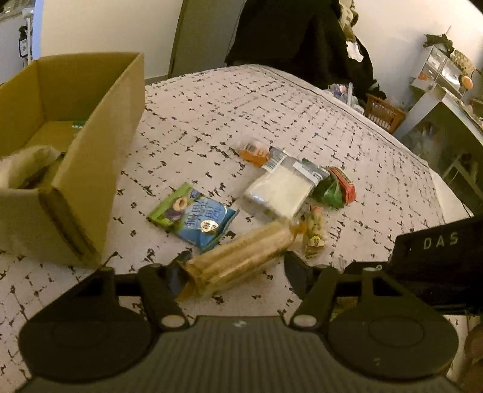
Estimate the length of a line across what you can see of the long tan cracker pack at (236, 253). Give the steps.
Physical size: about 2.5 cm
Opposite edges: (231, 241), (247, 276)
Apparent size = sqrt((247 - 231)^2 + (276 - 241)^2) = 38 px
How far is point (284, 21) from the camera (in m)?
0.448
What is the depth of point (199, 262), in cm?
13.1
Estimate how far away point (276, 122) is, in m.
0.331
